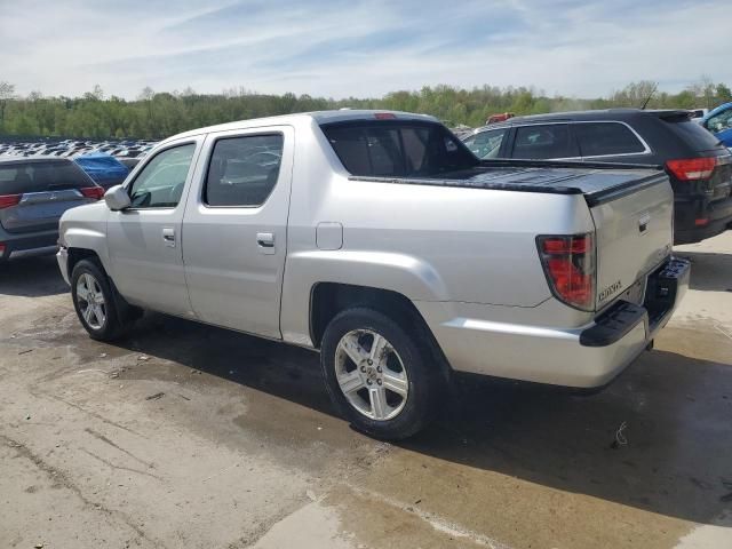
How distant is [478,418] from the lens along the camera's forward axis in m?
3.90

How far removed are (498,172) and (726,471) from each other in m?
2.25

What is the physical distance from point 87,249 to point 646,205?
461 centimetres

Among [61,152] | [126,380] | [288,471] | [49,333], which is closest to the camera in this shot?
[288,471]

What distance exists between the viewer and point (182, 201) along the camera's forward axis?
4469 millimetres

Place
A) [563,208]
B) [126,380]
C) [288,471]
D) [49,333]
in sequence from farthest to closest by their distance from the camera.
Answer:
[49,333] > [126,380] > [288,471] > [563,208]

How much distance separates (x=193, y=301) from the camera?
4.54m

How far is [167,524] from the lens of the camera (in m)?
2.96

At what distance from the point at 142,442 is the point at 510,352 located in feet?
7.53

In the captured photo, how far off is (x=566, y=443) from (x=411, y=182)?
172cm

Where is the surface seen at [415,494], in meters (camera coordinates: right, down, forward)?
(0.25, 1.10, 3.10)

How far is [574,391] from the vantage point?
118 inches

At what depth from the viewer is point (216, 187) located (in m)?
4.32

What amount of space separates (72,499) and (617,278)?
9.84ft

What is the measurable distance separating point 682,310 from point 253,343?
3.90 metres

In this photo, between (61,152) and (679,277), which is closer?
(679,277)

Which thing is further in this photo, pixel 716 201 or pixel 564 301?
pixel 716 201

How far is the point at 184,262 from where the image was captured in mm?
4461

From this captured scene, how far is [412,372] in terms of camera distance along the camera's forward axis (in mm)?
3336

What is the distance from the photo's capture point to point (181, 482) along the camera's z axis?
10.9 feet

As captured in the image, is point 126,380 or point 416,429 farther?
point 126,380

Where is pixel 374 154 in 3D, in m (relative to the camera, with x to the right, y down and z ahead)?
(0.06, -0.77, 4.04)

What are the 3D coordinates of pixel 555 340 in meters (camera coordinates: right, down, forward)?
(0.87, 0.30, 2.85)
